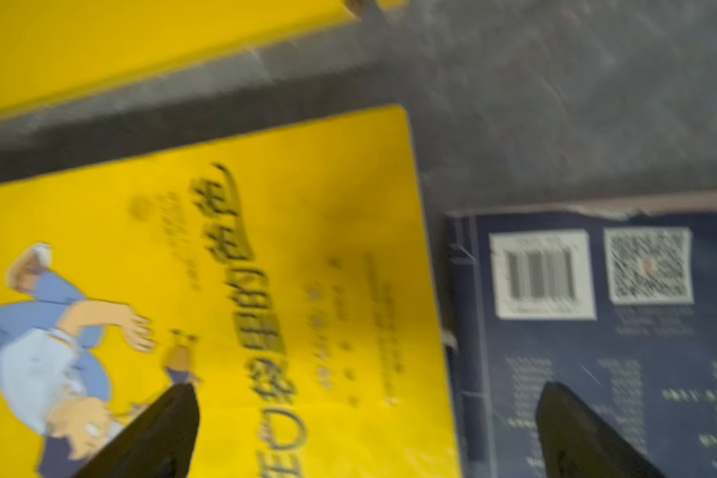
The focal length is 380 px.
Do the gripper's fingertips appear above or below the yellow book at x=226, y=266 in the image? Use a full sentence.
In the image, the gripper's fingertips are below the yellow book at x=226, y=266.
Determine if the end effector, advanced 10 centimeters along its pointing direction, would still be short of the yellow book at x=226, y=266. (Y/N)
N.
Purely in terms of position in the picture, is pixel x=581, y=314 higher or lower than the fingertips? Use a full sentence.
In the picture, pixel x=581, y=314 appears higher than the fingertips.
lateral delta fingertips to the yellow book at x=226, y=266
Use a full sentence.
In the left-right direction, the yellow book at x=226, y=266 is displaced from the claw by 5.0 centimeters left.
